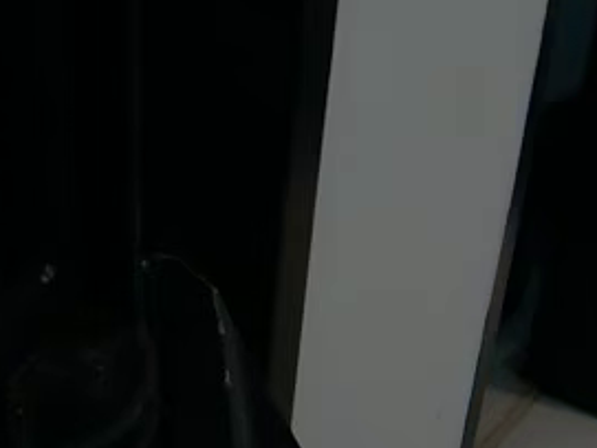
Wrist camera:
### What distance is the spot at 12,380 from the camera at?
Along the camera's viewing axis, the spot at 12,380 is 6.8 cm out.

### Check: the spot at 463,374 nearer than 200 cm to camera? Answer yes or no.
Yes

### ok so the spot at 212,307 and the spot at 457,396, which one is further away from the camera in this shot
Of the pair the spot at 212,307 and the spot at 457,396, the one farther out is the spot at 457,396.

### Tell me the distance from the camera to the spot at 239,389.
The distance between the lens and the spot at 239,389 is 7.6 cm.

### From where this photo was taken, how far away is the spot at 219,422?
As far as I can tell, the spot at 219,422 is 7.2 cm from the camera.

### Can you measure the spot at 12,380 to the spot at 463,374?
The distance of the spot at 12,380 from the spot at 463,374 is about 76.4 cm.

